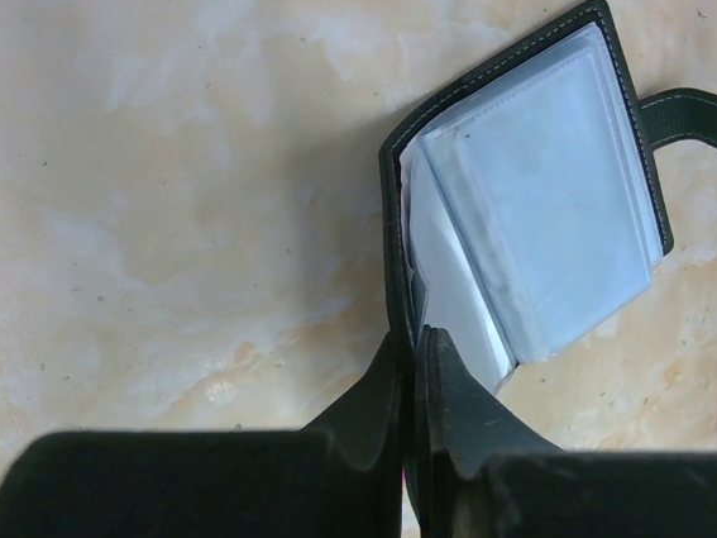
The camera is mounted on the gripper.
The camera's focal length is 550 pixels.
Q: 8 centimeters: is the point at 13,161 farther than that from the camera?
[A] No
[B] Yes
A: [B] Yes
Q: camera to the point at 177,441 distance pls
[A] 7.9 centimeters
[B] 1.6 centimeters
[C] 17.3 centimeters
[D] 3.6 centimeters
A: [D] 3.6 centimeters
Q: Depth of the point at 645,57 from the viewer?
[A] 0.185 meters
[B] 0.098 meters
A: [A] 0.185 meters
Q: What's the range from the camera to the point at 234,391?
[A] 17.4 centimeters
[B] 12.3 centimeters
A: [A] 17.4 centimeters
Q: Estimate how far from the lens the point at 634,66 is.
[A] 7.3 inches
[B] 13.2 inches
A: [A] 7.3 inches
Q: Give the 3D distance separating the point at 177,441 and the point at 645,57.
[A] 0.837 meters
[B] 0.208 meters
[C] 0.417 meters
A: [B] 0.208 meters
